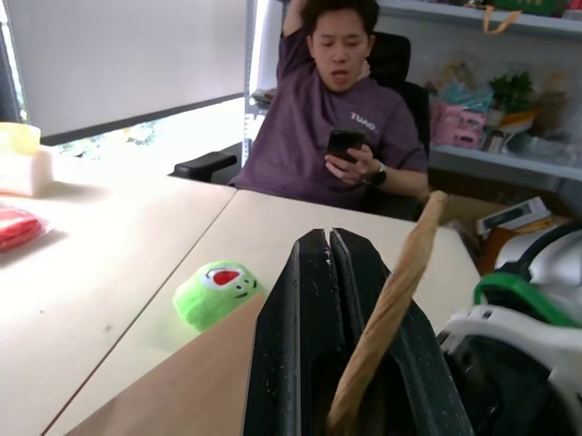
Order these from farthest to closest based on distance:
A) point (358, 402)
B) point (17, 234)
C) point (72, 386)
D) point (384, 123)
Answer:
point (384, 123)
point (17, 234)
point (72, 386)
point (358, 402)

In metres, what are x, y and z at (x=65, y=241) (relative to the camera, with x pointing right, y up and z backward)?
(-0.291, -0.030, -0.456)

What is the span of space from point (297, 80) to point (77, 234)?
72.1 centimetres

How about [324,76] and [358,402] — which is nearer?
[358,402]

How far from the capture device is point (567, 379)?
124mm

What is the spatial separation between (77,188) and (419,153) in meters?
0.897

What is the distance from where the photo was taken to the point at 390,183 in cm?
97.3

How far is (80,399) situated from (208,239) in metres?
0.266

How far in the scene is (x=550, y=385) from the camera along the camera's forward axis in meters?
0.127

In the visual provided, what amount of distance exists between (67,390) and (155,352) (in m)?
0.071

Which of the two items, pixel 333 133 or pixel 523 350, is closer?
pixel 523 350

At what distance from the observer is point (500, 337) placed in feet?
0.458

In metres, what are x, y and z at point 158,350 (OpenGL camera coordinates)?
(-0.123, -0.123, -0.329)

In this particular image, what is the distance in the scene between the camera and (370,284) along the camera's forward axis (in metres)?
0.068

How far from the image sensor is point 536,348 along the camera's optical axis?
13.0 cm

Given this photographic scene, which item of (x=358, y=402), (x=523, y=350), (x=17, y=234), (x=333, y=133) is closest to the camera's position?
(x=358, y=402)

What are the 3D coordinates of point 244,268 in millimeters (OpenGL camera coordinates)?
(-51, -55, -389)

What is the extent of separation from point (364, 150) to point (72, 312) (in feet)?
2.099

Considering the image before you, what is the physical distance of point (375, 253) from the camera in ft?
0.255

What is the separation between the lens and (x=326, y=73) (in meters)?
0.935

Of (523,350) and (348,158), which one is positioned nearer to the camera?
(523,350)

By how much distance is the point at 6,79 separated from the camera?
0.773 meters

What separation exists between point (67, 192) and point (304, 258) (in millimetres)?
617
